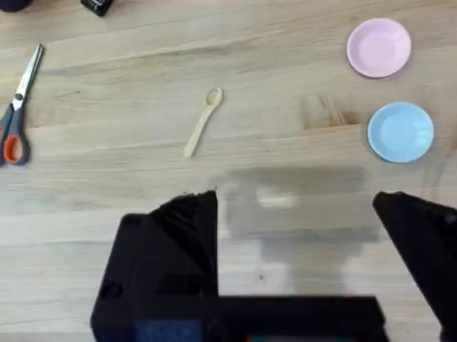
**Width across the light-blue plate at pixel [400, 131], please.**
around 8.0 cm

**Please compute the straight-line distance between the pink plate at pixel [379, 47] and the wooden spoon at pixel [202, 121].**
around 25.8 cm

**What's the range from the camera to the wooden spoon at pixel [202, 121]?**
around 50.3 cm

